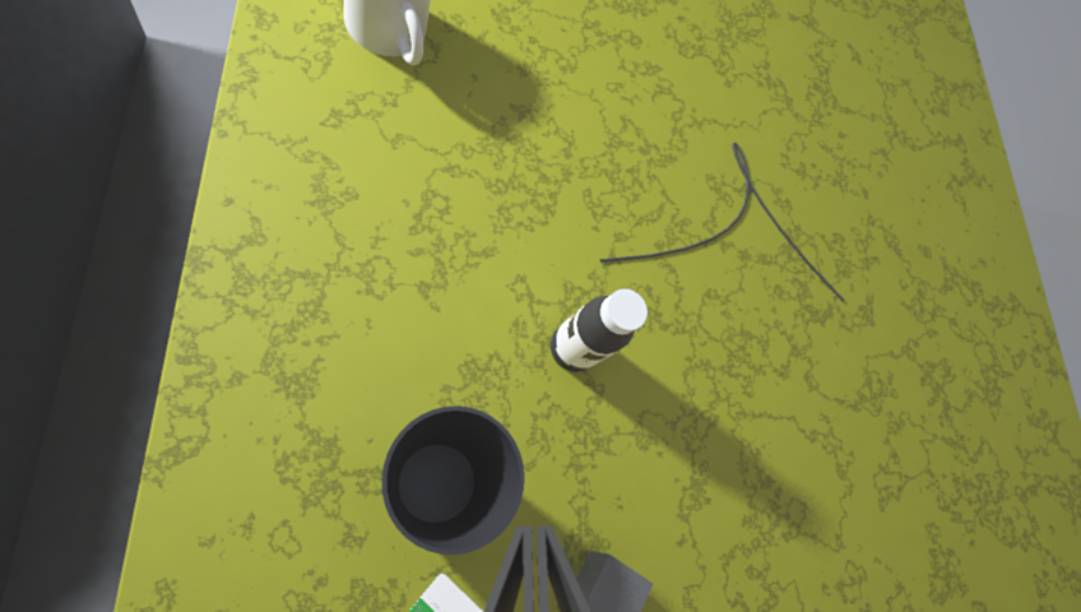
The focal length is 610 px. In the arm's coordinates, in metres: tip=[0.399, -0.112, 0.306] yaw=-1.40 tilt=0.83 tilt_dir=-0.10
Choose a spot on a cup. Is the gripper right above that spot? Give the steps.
Cup: pixel (453, 480)
Where the gripper would land if it went straight down: (409, 519)
Error right in the image: about 0.035 m
Error up in the image: about 0.026 m
Image right, in the arm's axes = (cos(yaw), sin(yaw)) = (cos(-1.40), sin(-1.40)) = (0.170, -0.985)
Image up, in the arm's axes = (-sin(yaw), cos(yaw)) = (0.985, 0.170)
Move = error right * image right + error up * image up = 0.035 * (0.170, -0.985) + 0.026 * (0.985, 0.170) = (0.032, -0.030) m
New position = tip + move = (0.399, -0.112) + (0.032, -0.030) = (0.431, -0.142) m
Length of the move = sqrt(0.032^2 + (-0.030)^2) = 0.044 m
Lined up (within 0.02 m)? 0.044 >= 0.02, so no
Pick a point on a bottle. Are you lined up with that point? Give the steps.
Bottle: pixel (598, 330)
Where the gripper would land if it went straight down: (409, 519)
Error right in the image: about 0.127 m
Error up in the image: about 0.125 m
Image right, in the arm's axes = (cos(yaw), sin(yaw)) = (cos(-1.40), sin(-1.40)) = (0.170, -0.985)
Image up, in the arm's axes = (-sin(yaw), cos(yaw)) = (0.985, 0.170)
Move = error right * image right + error up * image up = 0.127 * (0.170, -0.985) + 0.125 * (0.985, 0.170) = (0.145, -0.104) m
New position = tip + move = (0.399, -0.112) + (0.145, -0.104) = (0.544, -0.216) m
Length of the move = sqrt(0.145^2 + (-0.104)^2) = 0.178 m
Lined up (within 0.02 m)? 0.178 >= 0.02, so no
